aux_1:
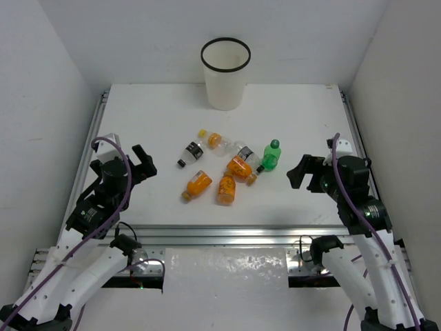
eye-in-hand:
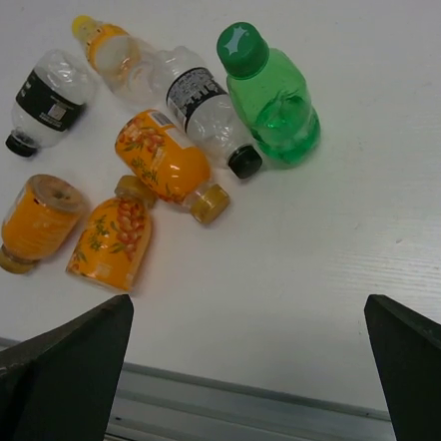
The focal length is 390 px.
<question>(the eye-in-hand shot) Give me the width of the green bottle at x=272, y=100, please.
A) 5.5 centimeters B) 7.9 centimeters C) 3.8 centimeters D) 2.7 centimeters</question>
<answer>A)</answer>
